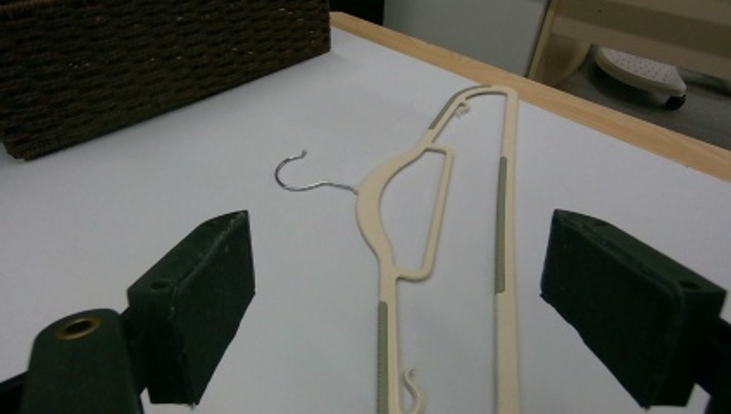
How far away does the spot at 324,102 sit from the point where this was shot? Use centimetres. 42.4 centimeters
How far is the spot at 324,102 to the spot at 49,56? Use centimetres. 25.0 centimeters
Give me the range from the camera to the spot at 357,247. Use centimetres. 27.7 centimeters
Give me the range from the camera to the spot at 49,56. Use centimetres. 32.2 centimeters
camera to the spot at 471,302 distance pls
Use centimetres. 24.4 centimeters
